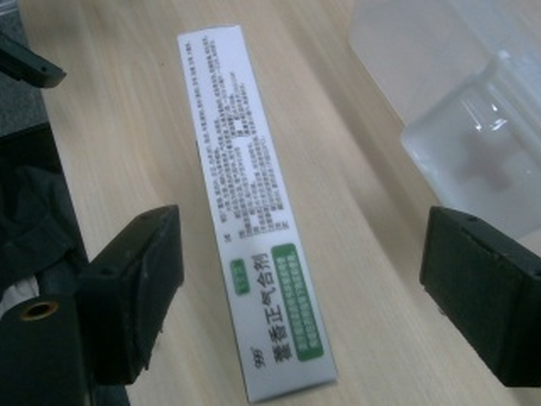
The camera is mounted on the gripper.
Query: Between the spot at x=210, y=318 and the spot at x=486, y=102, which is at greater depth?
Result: the spot at x=210, y=318
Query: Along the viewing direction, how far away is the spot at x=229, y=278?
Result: 12 cm
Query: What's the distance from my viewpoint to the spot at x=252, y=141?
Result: 13 cm
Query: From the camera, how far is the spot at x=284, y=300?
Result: 12 cm
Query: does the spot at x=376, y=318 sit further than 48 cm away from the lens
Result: no
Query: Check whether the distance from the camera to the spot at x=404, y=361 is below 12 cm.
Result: no
